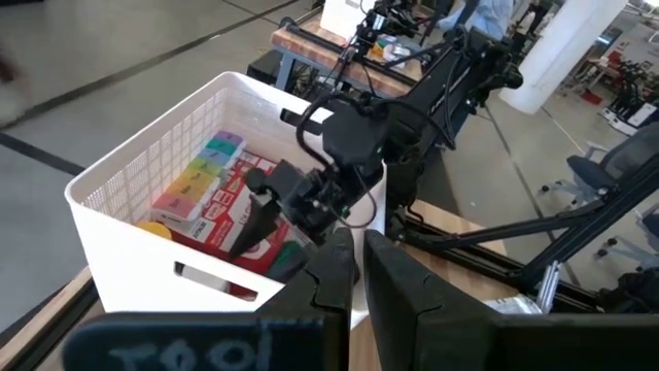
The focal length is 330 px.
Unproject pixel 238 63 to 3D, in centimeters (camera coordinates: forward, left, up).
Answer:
(310.9, 87.1, 116.9)

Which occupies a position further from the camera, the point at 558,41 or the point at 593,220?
the point at 558,41

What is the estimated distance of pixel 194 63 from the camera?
2814mm

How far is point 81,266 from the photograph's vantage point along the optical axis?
125.2cm

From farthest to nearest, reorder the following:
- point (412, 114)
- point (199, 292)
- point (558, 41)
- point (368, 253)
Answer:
1. point (558, 41)
2. point (412, 114)
3. point (199, 292)
4. point (368, 253)

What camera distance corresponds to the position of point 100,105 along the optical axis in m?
1.985

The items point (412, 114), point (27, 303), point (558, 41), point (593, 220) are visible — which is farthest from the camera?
point (558, 41)

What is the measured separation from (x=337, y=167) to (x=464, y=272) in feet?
1.665

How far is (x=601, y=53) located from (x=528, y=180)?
10.798ft

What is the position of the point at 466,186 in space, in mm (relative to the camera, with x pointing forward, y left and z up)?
(2998, -1219, 23)

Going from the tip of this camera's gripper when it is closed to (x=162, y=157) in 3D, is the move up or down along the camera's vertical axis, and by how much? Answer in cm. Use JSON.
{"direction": "up", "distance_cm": 5.9}

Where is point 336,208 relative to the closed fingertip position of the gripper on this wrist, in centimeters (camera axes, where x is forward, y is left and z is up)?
(26.9, 0.5, -0.4)

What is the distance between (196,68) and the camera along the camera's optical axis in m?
2.751

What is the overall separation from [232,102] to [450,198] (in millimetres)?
2417

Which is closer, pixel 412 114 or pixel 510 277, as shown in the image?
pixel 412 114

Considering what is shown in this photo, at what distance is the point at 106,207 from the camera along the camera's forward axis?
0.340 metres

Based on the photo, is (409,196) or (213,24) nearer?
(409,196)

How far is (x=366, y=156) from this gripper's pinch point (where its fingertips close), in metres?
0.235

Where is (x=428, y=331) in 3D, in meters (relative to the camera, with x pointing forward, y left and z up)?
(0.060, -0.018, -0.026)

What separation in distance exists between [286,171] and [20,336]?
1.141ft

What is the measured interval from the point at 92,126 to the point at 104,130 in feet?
0.216

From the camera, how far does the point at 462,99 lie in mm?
520

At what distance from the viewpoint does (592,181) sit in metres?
3.136

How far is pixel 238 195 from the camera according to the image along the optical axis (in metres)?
0.531

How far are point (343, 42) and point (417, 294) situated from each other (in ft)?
6.069

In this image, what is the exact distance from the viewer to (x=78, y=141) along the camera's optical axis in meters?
1.715

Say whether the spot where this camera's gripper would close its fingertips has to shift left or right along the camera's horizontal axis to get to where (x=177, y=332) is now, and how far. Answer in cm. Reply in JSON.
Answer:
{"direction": "left", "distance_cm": 2.7}
